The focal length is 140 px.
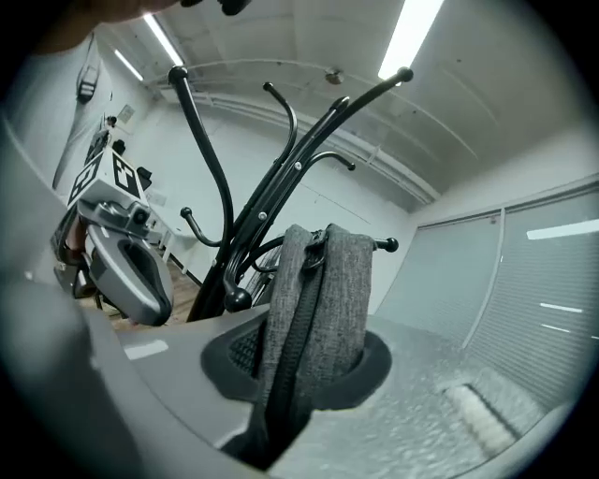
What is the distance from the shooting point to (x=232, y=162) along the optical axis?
199.6cm

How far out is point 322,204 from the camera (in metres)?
1.840

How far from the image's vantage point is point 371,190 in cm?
181.9

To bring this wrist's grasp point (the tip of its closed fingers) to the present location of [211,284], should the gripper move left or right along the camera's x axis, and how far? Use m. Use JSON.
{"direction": "left", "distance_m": 0.133}

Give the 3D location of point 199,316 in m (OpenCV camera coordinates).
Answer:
(-0.172, 0.140, 0.194)

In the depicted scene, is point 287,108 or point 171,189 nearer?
point 287,108

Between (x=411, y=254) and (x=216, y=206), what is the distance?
2.655 metres

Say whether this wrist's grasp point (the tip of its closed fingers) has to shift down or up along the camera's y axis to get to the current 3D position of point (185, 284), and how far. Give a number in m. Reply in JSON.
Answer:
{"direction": "down", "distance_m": 0.635}

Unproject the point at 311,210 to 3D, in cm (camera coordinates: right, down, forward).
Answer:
(14.8, -33.5, 184.1)

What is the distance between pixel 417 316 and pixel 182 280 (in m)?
2.752

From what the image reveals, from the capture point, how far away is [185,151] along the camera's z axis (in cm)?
201.7

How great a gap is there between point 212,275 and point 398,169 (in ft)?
6.028

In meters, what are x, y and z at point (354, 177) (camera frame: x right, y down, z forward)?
(0.768, -0.824, 1.850)

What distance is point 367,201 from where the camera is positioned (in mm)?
1808

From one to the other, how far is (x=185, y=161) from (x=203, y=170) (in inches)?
22.39

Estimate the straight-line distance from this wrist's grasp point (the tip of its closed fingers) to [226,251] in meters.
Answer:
0.132

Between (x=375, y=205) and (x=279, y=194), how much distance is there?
76.80 inches

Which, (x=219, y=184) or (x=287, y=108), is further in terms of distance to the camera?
(x=287, y=108)

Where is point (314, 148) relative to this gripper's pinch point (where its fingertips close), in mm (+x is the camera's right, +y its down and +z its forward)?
(30, -196, 104)

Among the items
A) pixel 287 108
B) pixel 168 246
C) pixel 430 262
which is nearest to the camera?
pixel 287 108

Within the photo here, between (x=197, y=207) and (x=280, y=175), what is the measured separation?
2.370 m

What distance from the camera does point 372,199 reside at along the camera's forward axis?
180.7cm

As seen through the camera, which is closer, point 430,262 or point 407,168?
point 430,262

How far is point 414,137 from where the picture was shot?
135.1 cm

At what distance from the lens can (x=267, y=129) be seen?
1999 millimetres

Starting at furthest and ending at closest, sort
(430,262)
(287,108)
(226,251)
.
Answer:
(430,262) → (287,108) → (226,251)

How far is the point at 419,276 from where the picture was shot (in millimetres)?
1092
